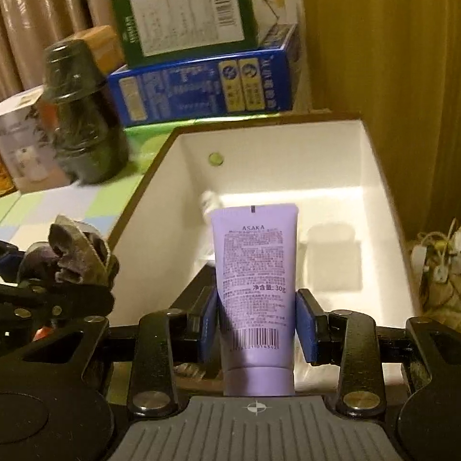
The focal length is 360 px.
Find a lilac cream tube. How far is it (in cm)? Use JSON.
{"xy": [255, 239], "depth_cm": 13.6}
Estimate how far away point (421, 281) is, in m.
0.71
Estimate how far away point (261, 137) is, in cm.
46.2
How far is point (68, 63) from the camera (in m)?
0.47
